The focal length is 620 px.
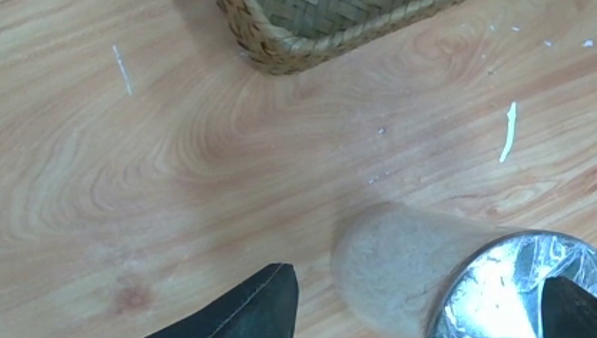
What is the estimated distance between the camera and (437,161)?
322 mm

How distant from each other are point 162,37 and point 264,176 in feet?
0.255

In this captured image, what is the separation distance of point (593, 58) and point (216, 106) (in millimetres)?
210

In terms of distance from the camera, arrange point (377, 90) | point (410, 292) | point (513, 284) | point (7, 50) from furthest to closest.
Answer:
point (377, 90)
point (7, 50)
point (410, 292)
point (513, 284)

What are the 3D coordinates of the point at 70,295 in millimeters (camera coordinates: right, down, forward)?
(-100, 58, 298)

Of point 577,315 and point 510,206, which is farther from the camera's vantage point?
point 510,206

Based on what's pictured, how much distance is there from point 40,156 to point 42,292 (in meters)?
0.060

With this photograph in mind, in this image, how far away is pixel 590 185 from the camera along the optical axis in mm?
335

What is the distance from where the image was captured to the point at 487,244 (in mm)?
169

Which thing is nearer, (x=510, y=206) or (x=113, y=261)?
(x=113, y=261)

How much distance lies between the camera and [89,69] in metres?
0.298

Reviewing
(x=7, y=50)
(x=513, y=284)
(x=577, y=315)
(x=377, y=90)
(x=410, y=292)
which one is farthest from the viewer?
(x=377, y=90)

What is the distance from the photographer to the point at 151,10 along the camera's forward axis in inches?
11.87

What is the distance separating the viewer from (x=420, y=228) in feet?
0.788

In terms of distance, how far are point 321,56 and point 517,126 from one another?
4.94 inches

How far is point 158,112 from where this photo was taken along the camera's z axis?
30.2cm

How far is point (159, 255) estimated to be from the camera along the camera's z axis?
30.3cm

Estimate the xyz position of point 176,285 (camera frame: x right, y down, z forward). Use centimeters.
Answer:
(-5.6, 5.5, 30.5)

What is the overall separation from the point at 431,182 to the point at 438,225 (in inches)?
3.49

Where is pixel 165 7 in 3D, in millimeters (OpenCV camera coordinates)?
(-58, -73, 302)

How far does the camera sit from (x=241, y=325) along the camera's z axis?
10.9cm

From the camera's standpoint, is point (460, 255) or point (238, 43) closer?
point (460, 255)

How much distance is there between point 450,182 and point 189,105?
136 millimetres
